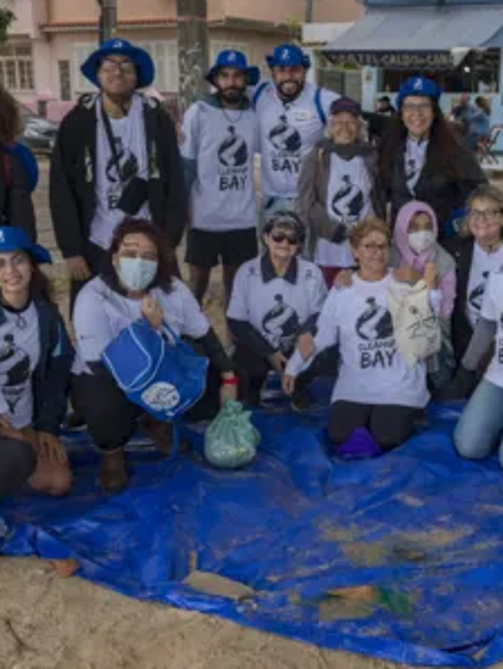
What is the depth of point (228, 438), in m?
3.734
